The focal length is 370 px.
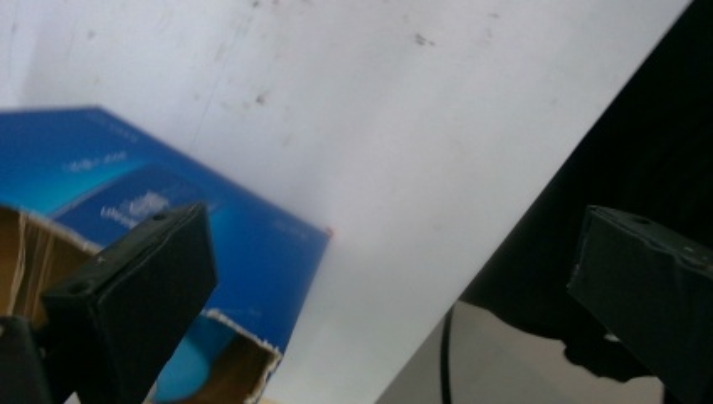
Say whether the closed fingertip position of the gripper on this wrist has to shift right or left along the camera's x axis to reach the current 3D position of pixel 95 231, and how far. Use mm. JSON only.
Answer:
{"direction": "left", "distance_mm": 153}

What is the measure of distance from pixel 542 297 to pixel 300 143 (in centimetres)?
37.7

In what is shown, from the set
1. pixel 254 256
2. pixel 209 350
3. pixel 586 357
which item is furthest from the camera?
pixel 586 357

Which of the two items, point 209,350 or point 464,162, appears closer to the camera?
point 209,350

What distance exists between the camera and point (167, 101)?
326mm

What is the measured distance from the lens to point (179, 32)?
1.008 ft

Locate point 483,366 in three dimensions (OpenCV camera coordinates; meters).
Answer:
(0.411, 0.531, 1.180)

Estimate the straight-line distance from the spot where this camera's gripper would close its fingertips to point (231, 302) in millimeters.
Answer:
136

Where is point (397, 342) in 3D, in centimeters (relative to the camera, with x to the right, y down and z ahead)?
(4.4, 15.0, 39.0)

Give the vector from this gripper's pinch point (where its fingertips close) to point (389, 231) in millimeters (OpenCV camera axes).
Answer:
(21, 20, 236)

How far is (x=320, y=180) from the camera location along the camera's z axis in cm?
33.9

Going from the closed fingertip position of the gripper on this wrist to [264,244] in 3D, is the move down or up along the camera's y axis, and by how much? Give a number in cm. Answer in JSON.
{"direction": "down", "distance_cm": 2.5}

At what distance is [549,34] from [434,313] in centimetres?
27.3

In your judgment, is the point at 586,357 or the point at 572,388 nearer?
the point at 586,357

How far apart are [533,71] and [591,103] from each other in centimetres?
5.6

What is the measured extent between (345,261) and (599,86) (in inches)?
10.58

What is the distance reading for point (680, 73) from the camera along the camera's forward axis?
377 mm

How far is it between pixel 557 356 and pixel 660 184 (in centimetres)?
93.9

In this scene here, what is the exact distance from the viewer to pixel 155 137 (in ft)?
1.11

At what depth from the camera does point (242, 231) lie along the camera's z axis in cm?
28.2

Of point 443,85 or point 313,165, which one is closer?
point 443,85

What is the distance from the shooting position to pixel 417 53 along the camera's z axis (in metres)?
0.30

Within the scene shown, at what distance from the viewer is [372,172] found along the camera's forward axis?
1.092 feet

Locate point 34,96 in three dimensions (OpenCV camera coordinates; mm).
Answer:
(-297, -97, 334)

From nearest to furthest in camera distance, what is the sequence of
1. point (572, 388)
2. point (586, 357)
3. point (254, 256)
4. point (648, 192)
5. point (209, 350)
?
1. point (254, 256)
2. point (209, 350)
3. point (648, 192)
4. point (586, 357)
5. point (572, 388)

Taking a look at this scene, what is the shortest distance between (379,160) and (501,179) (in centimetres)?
11.1

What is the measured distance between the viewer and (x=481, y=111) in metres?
0.31
